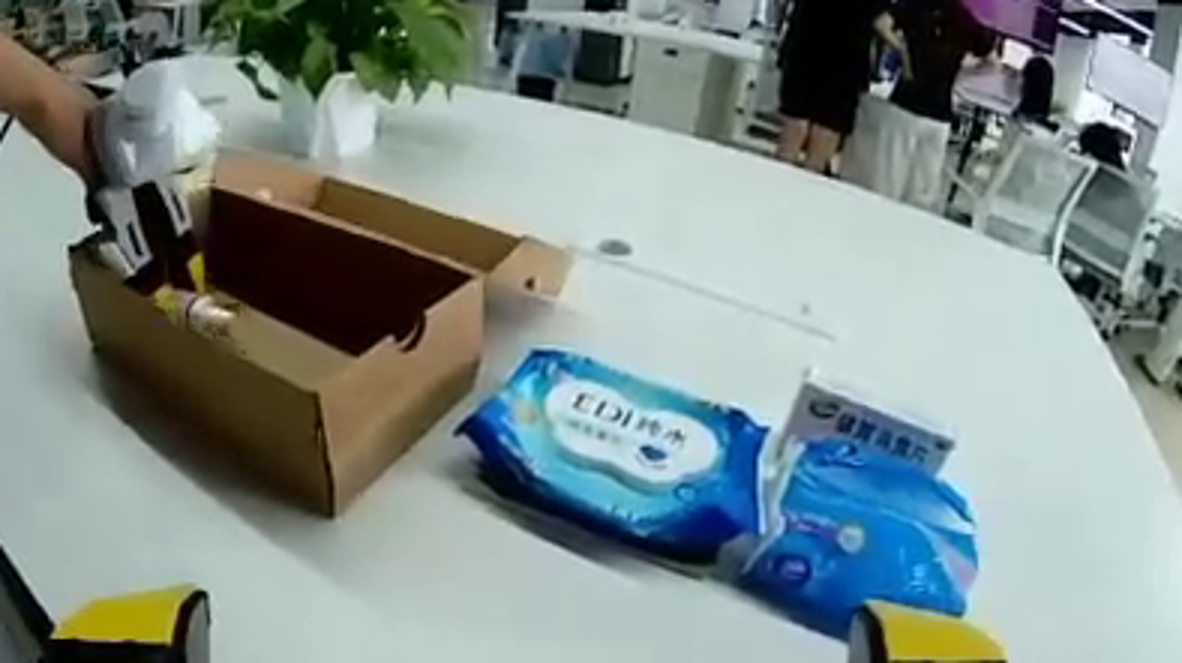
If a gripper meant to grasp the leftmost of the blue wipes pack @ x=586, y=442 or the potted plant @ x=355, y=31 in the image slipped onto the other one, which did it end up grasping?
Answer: the blue wipes pack
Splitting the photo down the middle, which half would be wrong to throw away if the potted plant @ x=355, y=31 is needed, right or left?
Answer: left
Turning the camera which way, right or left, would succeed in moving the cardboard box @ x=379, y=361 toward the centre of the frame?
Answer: left
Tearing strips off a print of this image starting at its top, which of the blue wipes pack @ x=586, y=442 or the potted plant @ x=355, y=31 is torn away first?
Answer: the potted plant
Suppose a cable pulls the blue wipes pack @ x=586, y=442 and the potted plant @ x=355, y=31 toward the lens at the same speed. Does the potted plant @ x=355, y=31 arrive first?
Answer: no
